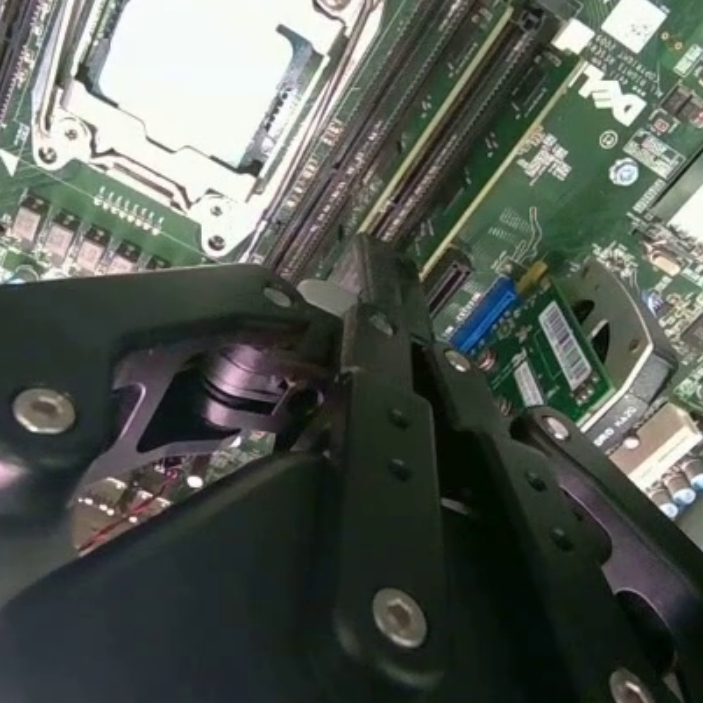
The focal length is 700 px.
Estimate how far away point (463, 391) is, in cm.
12.3
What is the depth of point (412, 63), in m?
0.188
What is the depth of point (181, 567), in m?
0.067
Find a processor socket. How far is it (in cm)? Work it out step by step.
Pixel: (213, 34)
Edges: (54, 22), (333, 106)
Size in pixels = √((333 - 54)² + (106 - 22)²) = 291 px
Actual size ≈ 7.8 cm
Distance from the camera = focal length × actual size / size in pixels = 700 × 7.8 / 291 = 18.8 cm
